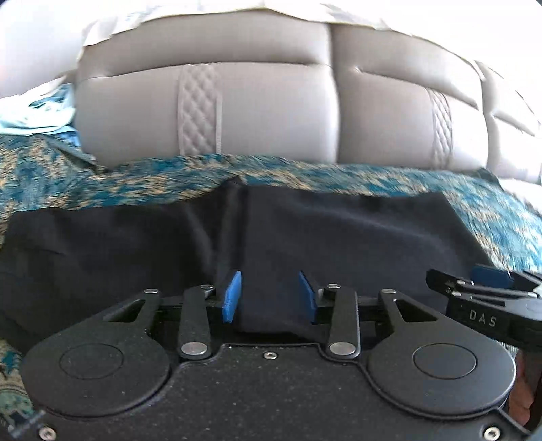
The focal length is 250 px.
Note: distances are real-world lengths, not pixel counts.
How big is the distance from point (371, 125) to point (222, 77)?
1.257 ft

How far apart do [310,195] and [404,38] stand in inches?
24.88

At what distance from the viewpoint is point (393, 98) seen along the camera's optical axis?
571mm

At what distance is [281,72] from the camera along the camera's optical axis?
531mm

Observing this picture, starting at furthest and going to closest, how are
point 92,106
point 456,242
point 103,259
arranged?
point 92,106 → point 456,242 → point 103,259

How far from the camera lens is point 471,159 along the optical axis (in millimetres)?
645

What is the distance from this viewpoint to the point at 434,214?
327mm

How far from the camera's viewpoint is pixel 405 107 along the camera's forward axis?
575 mm

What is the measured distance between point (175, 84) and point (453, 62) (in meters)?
0.855

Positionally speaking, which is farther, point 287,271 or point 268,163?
point 268,163

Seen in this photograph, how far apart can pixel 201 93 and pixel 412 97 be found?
0.554 m

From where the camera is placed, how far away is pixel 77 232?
245 millimetres

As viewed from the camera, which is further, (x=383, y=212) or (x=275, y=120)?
(x=275, y=120)

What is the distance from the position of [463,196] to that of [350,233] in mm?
378

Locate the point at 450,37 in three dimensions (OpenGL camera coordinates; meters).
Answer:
(0.624, 0.622, -0.547)

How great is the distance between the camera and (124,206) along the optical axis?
0.999 feet

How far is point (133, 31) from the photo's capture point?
0.437 m

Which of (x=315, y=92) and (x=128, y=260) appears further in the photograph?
(x=315, y=92)

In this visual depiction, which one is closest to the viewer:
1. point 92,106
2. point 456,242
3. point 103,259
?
point 103,259

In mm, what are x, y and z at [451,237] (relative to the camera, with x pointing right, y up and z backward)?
(258, -32, -297)

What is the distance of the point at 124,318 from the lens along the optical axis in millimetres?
75

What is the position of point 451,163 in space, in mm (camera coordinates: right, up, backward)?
(559, 163, -636)

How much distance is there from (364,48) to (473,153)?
1.652 ft
